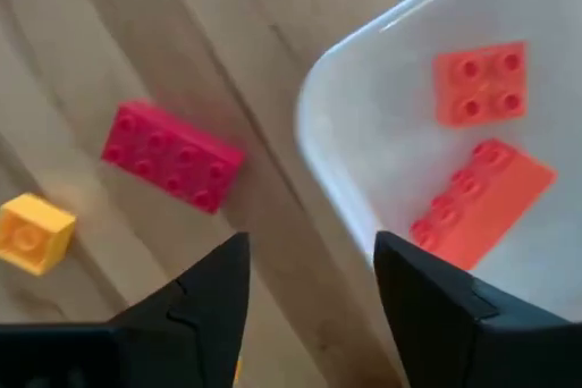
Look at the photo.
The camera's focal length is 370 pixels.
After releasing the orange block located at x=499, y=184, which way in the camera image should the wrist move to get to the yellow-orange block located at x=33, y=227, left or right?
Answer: Left
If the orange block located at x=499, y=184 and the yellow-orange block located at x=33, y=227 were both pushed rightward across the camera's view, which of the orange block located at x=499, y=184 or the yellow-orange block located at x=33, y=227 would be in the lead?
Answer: The orange block
